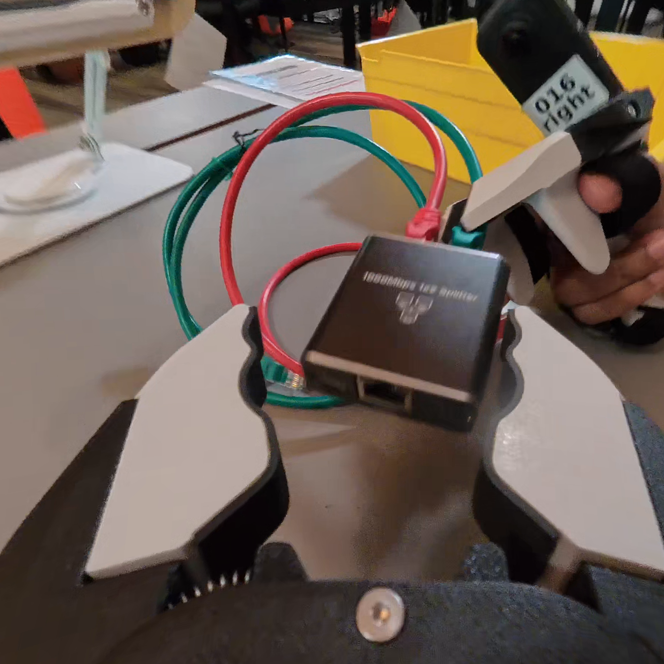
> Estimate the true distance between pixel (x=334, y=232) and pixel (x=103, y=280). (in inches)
Approximately 7.0 inches.
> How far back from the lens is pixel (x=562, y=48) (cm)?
That's 20.9 centimeters.
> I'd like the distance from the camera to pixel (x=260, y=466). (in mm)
I'd estimate 76 millimeters.
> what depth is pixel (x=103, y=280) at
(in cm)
Around 32.6 centimeters.
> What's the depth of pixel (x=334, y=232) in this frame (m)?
Roughly 0.351 meters.
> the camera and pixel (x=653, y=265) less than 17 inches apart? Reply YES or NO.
YES
